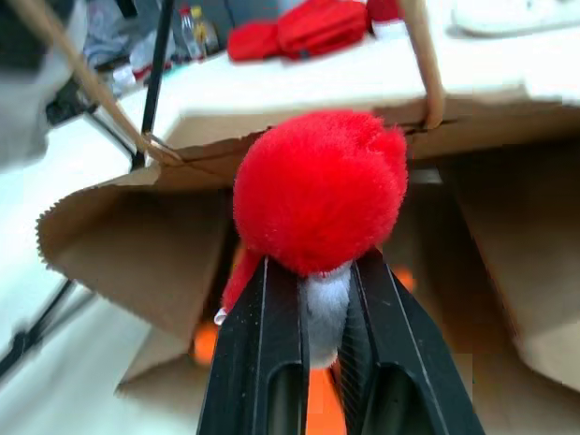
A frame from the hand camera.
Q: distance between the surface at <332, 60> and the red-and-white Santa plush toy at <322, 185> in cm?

63

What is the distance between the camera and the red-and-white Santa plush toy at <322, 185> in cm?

7

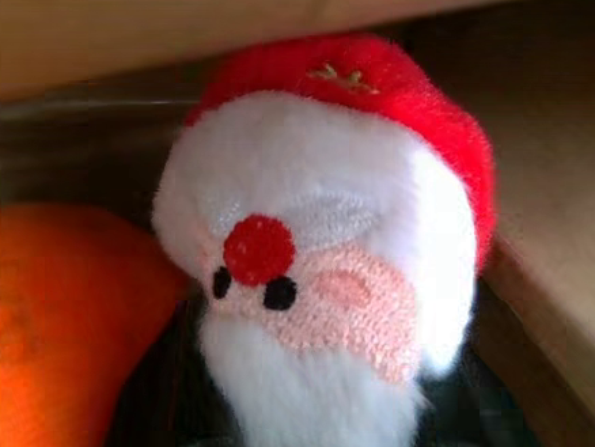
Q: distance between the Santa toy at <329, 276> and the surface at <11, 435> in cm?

5

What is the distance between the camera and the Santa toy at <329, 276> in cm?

7

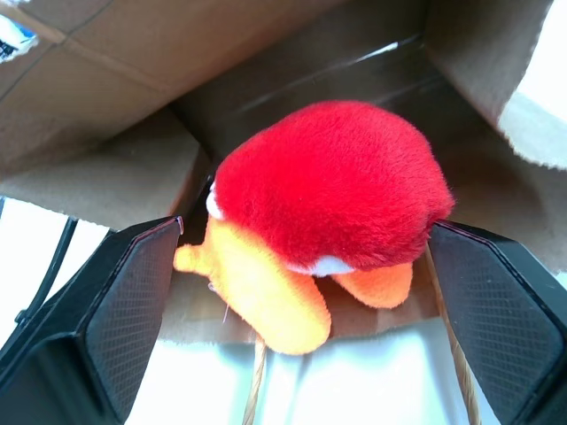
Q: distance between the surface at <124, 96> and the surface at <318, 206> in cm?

8

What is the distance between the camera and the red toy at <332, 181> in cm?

10

